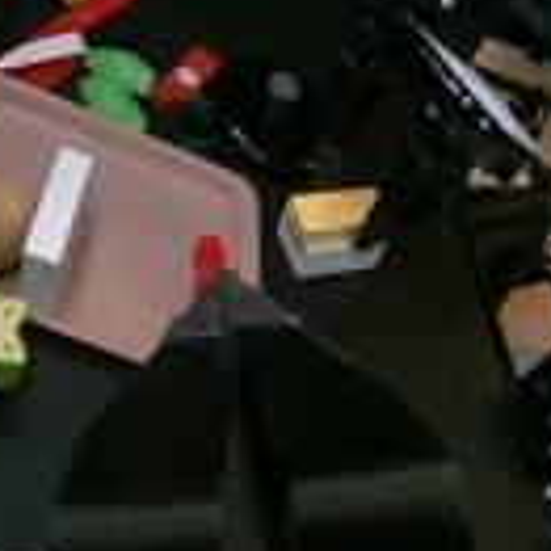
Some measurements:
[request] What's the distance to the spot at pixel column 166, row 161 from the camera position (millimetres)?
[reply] 499 mm
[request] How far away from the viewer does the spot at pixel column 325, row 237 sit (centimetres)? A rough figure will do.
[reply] 49 cm
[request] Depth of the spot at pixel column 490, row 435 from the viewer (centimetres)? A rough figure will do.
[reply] 49 cm
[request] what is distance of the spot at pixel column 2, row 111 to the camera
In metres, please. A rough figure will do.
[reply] 0.47 m
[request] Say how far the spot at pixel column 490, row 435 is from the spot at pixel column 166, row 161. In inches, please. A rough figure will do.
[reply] 11 in
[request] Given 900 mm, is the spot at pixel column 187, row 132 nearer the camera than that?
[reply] Yes
